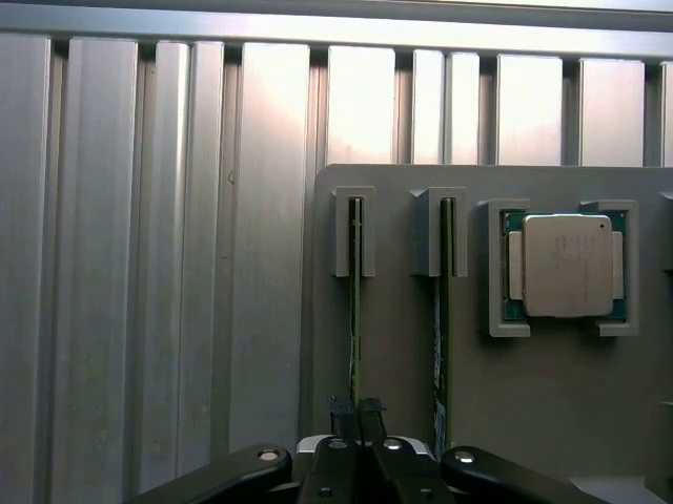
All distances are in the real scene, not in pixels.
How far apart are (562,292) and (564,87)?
0.334ft

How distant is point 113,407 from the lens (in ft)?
0.61

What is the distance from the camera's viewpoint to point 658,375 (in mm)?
185

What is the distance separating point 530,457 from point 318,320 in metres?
0.11

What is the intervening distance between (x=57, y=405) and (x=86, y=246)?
73 millimetres

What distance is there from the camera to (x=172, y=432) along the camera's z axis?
18.6 centimetres

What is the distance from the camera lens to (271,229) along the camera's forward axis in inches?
7.43

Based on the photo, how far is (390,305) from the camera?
0.598 ft

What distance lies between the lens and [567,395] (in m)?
0.18

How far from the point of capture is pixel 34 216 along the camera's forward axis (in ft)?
0.61

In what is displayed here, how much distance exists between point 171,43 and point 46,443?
0.19 m

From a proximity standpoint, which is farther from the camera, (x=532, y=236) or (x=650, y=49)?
(x=650, y=49)

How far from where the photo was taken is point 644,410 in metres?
0.18

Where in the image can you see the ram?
[355, 314]

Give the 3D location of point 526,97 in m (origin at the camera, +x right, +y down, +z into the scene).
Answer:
(0.090, -0.075, 0.194)

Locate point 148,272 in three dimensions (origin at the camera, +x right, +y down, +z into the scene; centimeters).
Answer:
(-8.5, 0.7, 18.8)
